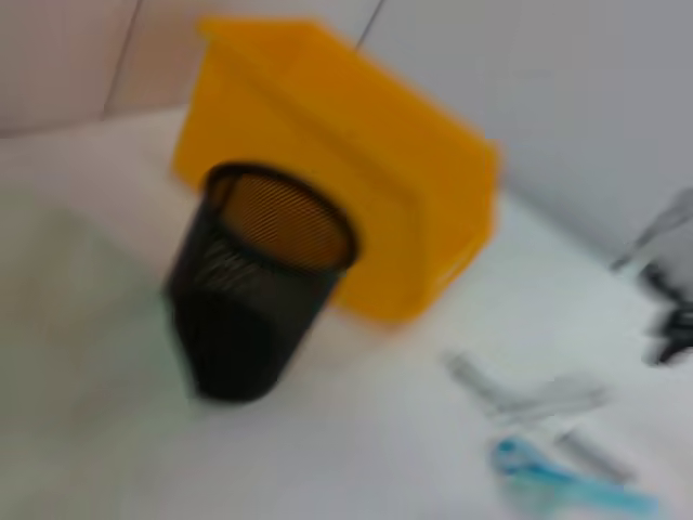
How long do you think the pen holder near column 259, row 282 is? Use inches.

4.5 inches

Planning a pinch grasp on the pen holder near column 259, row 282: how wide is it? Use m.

0.077 metres

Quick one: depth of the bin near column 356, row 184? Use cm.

40.4 centimetres

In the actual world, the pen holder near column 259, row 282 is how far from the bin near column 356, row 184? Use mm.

124 millimetres

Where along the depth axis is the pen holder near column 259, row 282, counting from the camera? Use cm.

30.5 centimetres

